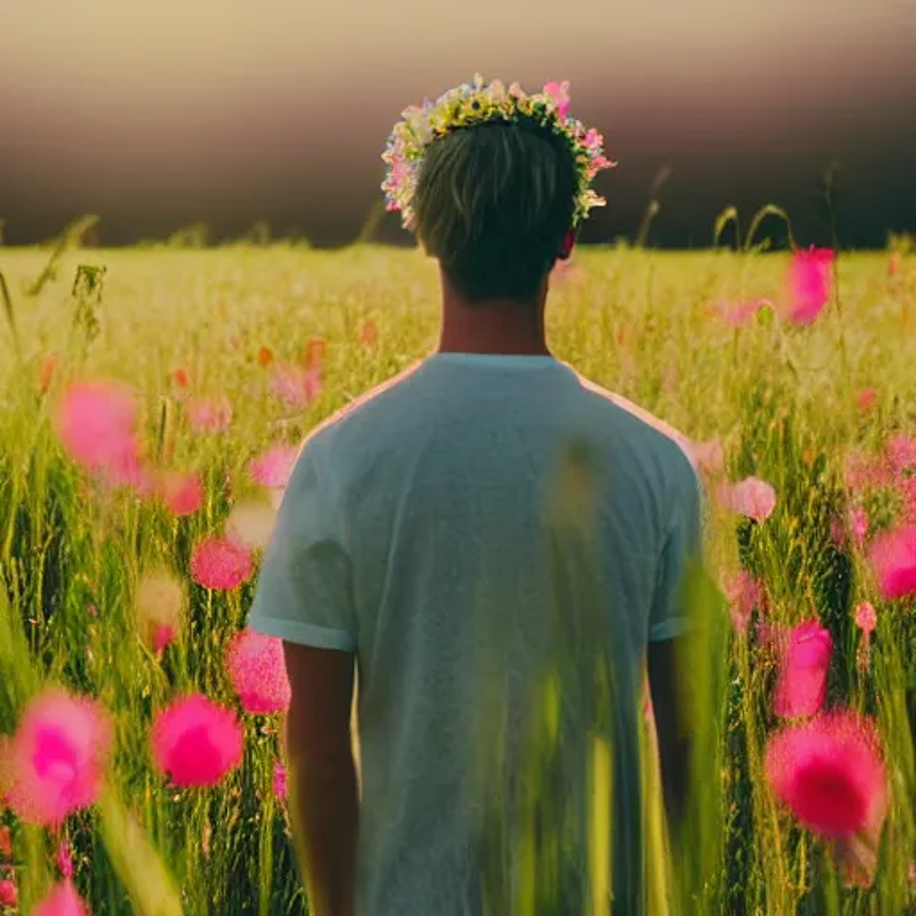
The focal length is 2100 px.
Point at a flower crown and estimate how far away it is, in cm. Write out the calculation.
Pixel: (489, 111)
Edge pixels: (389, 142), (596, 131)
Size in the image = √((596 − 389)² + (142 − 131)²) = 207 px
Actual size ≈ 21.5 cm
Distance from the camera = focal length × actual size ÷ size in the image = 2100 × 21.5 ÷ 207 = 218.1 cm
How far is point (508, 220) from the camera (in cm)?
207.5
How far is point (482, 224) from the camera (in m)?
2.066
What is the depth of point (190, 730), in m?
2.493
